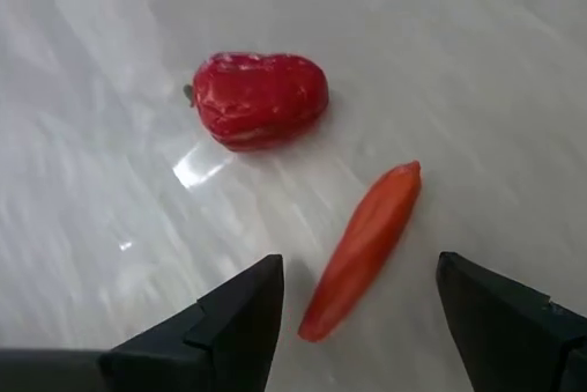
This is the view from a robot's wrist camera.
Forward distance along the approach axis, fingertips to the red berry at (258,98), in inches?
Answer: 0.5 inches
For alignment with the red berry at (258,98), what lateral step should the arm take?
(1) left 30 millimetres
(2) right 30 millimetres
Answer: 1
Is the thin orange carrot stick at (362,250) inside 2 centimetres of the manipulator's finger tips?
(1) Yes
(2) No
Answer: 1
